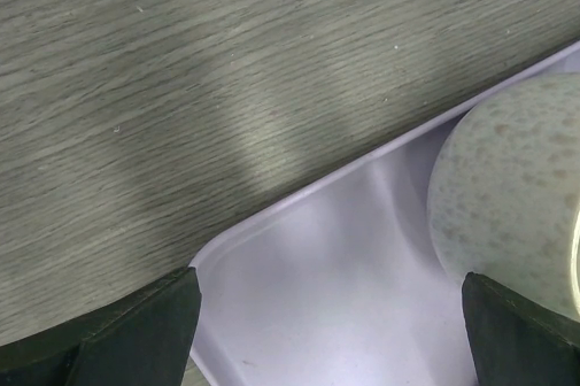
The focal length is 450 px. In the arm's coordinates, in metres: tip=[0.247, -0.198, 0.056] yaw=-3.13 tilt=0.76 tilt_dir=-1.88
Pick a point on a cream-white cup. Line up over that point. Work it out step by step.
Cream-white cup: at (567, 188)
Spot straight below the gripper: (303, 253)
Error right in the image ≈ 0.051 m
Error up in the image ≈ 0.032 m
Image right, in the arm's axes = (cos(yaw), sin(yaw)) = (cos(-3.13), sin(-3.13)) = (-1.000, -0.012)
Image up, in the arm's axes = (-sin(yaw), cos(yaw)) = (0.012, -1.000)
Move = error right · image right + error up · image up = 0.051 · (-1.000, -0.012) + 0.032 · (0.012, -1.000) = (-0.051, -0.033) m
Goal = tip + move = (0.247, -0.198) + (-0.051, -0.033) = (0.196, -0.231) m
Length of the move = √((-0.051)² + (-0.033)²) = 0.061 m
Lined up to begin with (within 0.02 m)? 0.061 ≥ 0.02, so no
